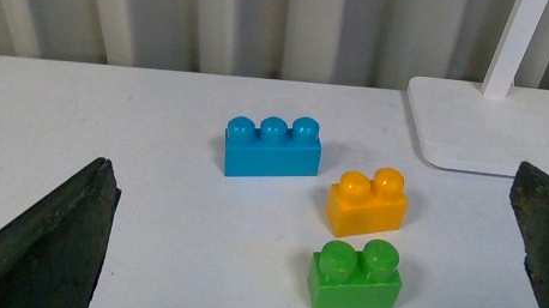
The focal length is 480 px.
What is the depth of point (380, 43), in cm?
71.9
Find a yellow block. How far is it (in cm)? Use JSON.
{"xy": [362, 205], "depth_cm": 42.1}
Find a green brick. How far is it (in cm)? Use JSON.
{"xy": [349, 281], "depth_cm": 35.7}
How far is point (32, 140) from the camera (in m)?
0.533
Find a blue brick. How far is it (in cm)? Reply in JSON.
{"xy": [273, 149], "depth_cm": 47.9}
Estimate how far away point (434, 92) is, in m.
0.638
